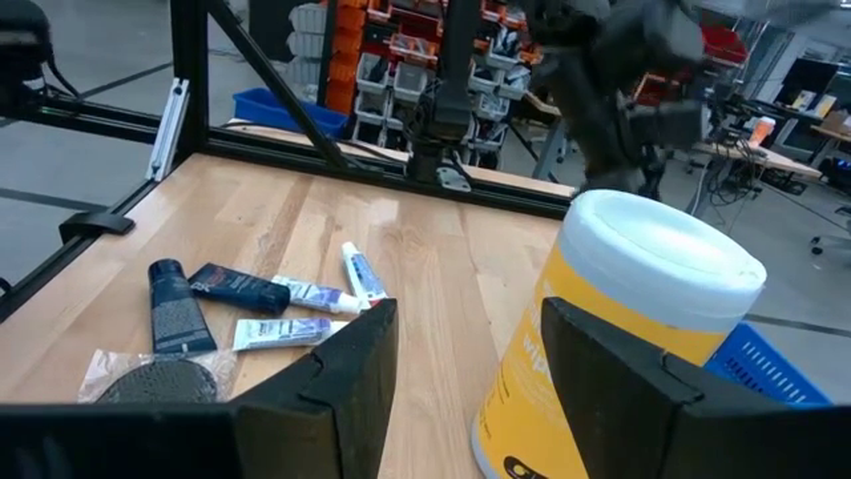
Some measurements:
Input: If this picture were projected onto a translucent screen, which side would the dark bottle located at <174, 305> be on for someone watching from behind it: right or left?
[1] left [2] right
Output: 2
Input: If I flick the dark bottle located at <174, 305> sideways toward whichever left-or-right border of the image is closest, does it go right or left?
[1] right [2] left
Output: 2
